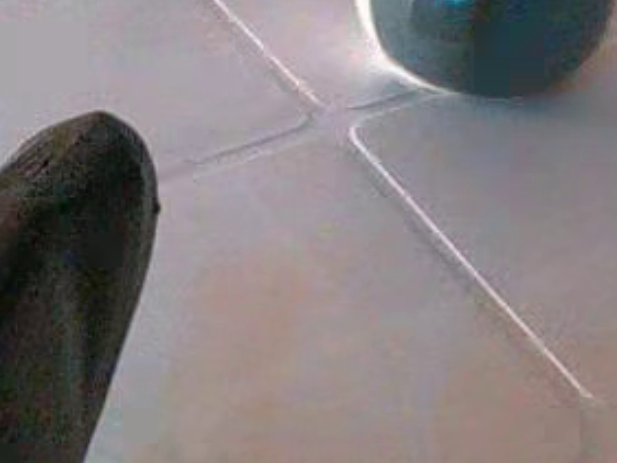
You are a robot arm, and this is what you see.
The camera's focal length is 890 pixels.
Prompt: If you measured straight from the spot at pixel (319, 422) to the spot at pixel (260, 437) with a ruler, what would you get?
Response: 1.0 centimetres

Prompt: Distance from camera to the spot at pixel (229, 181) minus distance to the spot at pixel (319, 422): what is it?
Response: 4.9 centimetres

Prompt: Work out how far the spot at pixel (84, 246) is from the camera's viewpoint.
Response: 8.1 centimetres

Prompt: What depth would a depth sensor at the camera report for the spot at pixel (260, 437)?
Response: 14.4 centimetres

Prompt: Give me the range from the camera to the spot at pixel (514, 279).
Response: 18.0 centimetres

